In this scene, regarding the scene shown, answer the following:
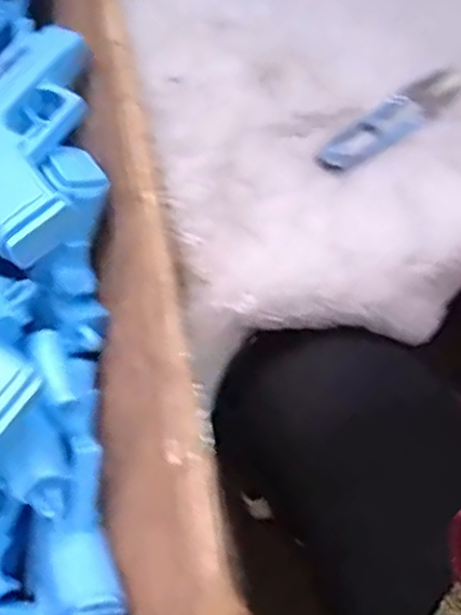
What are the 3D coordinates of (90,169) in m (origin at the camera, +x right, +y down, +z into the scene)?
(-0.080, -0.078, 0.410)

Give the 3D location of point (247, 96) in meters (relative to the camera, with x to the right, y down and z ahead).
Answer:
(0.010, -0.122, 0.419)

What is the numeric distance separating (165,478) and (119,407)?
6.4cm

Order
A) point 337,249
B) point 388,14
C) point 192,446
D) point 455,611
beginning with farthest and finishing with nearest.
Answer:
point 388,14, point 337,249, point 192,446, point 455,611

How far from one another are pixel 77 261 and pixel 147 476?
0.124 metres

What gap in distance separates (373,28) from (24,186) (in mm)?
230

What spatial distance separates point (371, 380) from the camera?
1.532ft

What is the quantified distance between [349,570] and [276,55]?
299mm

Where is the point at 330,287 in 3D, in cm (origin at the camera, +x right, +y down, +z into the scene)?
(5.1, -1.1, 39.3)

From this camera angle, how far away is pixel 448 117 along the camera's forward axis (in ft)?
1.409

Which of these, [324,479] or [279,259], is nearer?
[279,259]

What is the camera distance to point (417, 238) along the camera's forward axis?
407 mm

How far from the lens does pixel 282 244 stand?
1.283 feet

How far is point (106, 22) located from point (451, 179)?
0.214m

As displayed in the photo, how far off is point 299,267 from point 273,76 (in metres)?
0.120

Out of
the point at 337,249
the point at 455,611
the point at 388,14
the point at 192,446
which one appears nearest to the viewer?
the point at 455,611

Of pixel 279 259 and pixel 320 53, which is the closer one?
pixel 279 259

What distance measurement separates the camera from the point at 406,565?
0.453 m

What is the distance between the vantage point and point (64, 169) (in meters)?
0.406

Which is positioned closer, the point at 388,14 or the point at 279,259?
the point at 279,259

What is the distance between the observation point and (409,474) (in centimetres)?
46.1

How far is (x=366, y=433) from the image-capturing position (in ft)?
1.529

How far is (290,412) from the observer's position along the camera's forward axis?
46.8 cm
